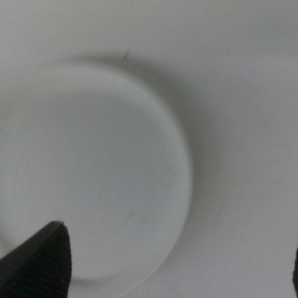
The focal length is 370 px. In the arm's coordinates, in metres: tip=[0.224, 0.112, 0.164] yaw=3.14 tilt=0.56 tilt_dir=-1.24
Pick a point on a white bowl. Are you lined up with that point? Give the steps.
White bowl: pixel (71, 179)
Where the gripper would land: (217, 229)
Offset right in the picture ≈ -0.114 m
Offset up in the picture ≈ 0.038 m
Picture right, in the arm's axes = (cos(yaw), sin(yaw)) = (cos(3.14), sin(3.14)) = (-1.000, 0.002)
Picture up, in the arm's axes = (-sin(yaw), cos(yaw)) = (-0.002, -1.000)
Move = offset right × picture right + offset up × picture up = -0.114 × (-1.000, 0.002) + 0.038 × (-0.002, -1.000) = (0.114, -0.038) m
Goal = tip + move = (0.224, 0.112) + (0.114, -0.038) = (0.338, 0.074) m
Length of the move = √(0.114² + (-0.038)²) = 0.120 m
Lined up (within 0.02 m)? 0.120 ≥ 0.02, so no
